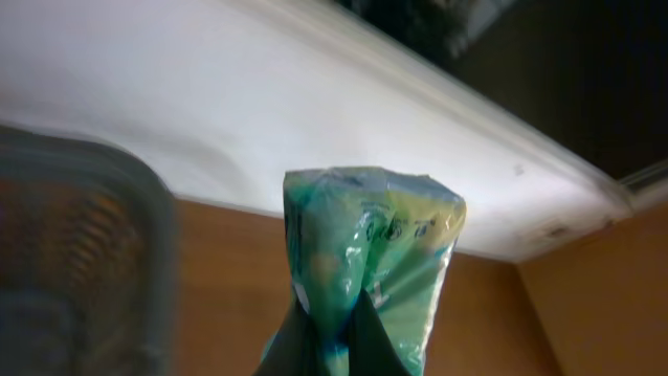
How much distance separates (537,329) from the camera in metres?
1.075

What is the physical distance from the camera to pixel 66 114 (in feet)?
1.376

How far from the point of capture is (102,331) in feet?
1.374

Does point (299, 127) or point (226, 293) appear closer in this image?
point (299, 127)

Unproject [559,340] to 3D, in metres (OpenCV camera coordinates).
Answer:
(0.710, 0.481, 1.052)

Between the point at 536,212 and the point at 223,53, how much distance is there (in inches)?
32.57

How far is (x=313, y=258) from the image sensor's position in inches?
3.14

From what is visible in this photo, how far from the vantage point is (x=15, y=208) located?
1.441 feet

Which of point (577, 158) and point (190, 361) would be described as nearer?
point (190, 361)

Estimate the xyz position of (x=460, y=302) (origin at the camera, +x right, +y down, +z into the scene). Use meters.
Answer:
(0.339, 0.307, 0.908)

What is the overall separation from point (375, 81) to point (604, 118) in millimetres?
860

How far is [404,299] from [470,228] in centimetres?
86.5

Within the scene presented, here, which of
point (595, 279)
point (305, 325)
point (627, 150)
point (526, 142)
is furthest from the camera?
point (595, 279)

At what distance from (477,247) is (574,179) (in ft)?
1.161

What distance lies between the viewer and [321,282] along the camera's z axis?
0.078 metres

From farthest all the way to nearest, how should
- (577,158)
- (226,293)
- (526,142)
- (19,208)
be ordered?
(577,158)
(526,142)
(226,293)
(19,208)

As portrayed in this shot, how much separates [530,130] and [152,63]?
2.082 feet

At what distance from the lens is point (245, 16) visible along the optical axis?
0.351 m

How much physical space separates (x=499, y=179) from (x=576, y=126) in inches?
18.79

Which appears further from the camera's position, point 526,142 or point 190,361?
point 526,142

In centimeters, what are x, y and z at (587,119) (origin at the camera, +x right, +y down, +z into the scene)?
(72.5, -19.4, 96.0)

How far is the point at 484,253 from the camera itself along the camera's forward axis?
1088mm

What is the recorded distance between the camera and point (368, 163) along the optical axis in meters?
0.587
